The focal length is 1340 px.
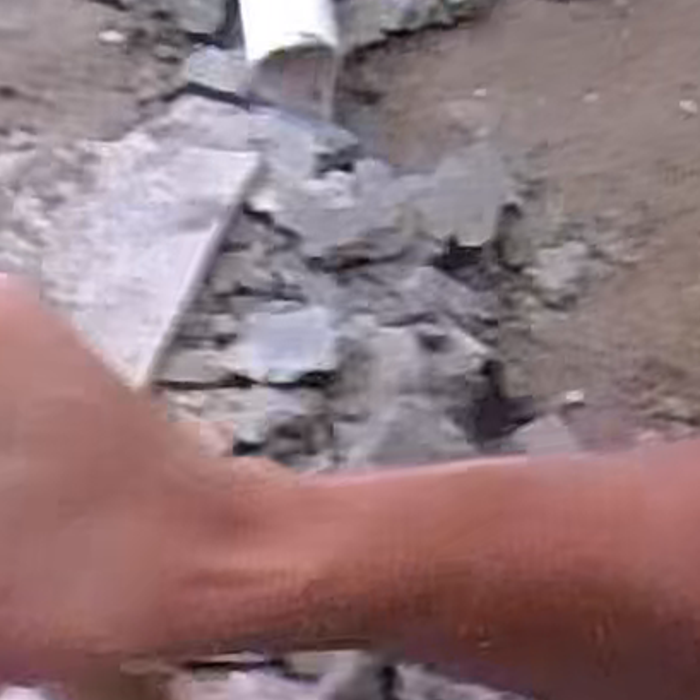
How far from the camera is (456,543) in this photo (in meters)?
0.316

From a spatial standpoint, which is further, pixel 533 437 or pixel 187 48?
pixel 187 48

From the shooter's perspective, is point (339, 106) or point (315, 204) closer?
point (315, 204)

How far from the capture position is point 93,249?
64.0cm

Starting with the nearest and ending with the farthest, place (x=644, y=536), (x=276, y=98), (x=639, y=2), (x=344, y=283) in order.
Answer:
(x=644, y=536)
(x=344, y=283)
(x=276, y=98)
(x=639, y=2)

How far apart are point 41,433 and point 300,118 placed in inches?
18.00

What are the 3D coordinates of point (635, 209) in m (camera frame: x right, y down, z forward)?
(0.154, -0.076, 0.715)

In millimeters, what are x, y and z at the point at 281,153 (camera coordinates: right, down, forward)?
(-34, -99, 666)

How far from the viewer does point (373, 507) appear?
31.0cm

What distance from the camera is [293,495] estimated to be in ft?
0.981

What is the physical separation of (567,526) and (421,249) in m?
0.331

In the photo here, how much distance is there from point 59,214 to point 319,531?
1.308 ft

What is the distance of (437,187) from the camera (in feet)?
2.209

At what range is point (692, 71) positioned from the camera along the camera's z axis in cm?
75.4

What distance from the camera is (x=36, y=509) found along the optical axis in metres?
0.252

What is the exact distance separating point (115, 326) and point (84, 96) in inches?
6.59

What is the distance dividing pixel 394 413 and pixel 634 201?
224 millimetres

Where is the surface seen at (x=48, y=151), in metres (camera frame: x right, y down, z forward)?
(-0.154, -0.102, 0.682)

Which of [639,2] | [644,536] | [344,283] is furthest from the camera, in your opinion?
[639,2]

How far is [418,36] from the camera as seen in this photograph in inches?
29.29

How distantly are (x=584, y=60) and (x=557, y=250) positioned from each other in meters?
0.130

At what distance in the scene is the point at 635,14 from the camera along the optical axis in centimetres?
77.5

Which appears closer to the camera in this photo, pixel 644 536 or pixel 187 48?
pixel 644 536
